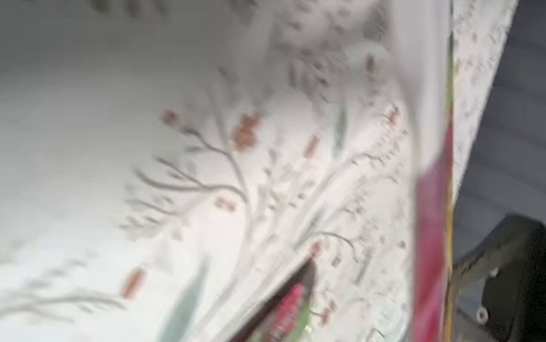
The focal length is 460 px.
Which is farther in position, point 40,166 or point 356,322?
point 356,322

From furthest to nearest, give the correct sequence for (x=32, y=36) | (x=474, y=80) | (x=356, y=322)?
1. (x=474, y=80)
2. (x=356, y=322)
3. (x=32, y=36)

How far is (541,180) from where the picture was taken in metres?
0.585

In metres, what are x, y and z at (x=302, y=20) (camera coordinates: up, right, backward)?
(0.048, 0.011, -0.159)

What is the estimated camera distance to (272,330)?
0.734ft

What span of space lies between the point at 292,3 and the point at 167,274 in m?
0.086

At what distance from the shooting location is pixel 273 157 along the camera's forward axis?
7.07 inches

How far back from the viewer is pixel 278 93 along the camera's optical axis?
0.541ft

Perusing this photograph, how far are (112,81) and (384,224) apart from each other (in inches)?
10.41

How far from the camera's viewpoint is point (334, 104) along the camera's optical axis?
0.659ft

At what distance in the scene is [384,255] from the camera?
381 millimetres

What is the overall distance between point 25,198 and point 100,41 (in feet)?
0.105

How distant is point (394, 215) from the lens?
0.361 meters

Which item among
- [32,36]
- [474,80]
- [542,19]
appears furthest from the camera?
[542,19]

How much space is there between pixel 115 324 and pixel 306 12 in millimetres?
103

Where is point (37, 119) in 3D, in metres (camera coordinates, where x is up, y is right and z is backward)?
(0.010, -0.041, -0.104)

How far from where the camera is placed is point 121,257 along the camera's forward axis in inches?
5.43

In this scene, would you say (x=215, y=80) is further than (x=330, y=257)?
No

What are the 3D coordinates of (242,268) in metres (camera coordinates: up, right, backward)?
(-0.035, -0.009, -0.192)

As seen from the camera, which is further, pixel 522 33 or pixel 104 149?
pixel 522 33

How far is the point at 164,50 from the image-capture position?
0.120m

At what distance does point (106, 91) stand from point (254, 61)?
48 millimetres

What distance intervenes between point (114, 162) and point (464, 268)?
0.137m
